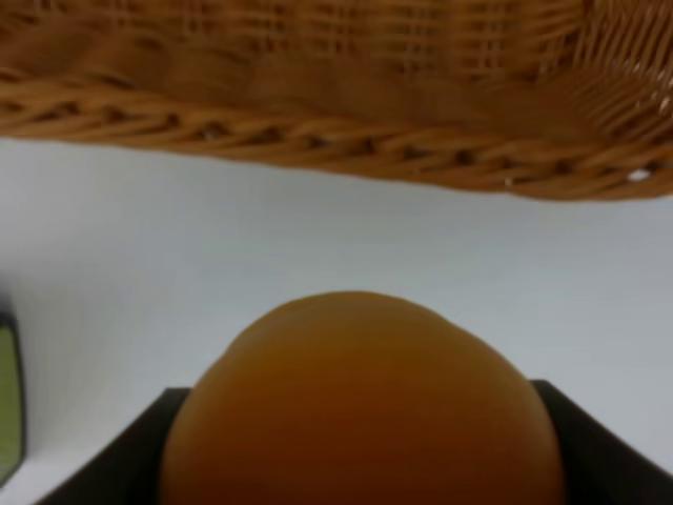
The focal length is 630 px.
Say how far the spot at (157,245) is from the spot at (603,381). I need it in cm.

approx. 19 cm

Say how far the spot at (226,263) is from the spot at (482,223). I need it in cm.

approx. 10 cm

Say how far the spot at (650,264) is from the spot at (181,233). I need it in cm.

approx. 19 cm

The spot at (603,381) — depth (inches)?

approx. 10 in

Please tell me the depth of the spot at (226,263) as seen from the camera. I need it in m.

approx. 0.25 m

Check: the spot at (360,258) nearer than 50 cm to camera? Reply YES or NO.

YES

